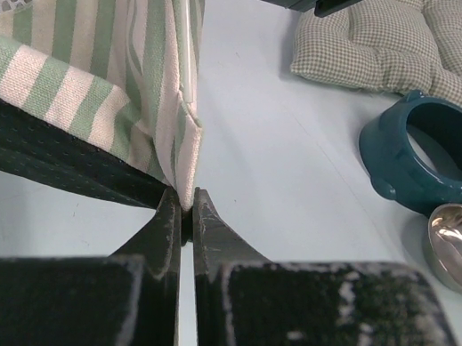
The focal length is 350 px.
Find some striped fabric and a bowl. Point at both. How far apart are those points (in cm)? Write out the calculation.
Striped fabric: pixel (85, 59), depth ≈ 17.8 cm
Bowl: pixel (449, 247), depth ≈ 42.5 cm
Gap across the image ≈ 40.5 cm
Depth gap = 42.5 - 17.8 = 24.7 cm
Straight-line distance = sqrt(gap across the image^2 + depth gap^2) = sqrt(40.5^2 + 24.7^2) = 47.4 cm
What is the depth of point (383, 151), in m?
0.455
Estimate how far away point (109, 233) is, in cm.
34.8
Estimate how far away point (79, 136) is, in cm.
13.8
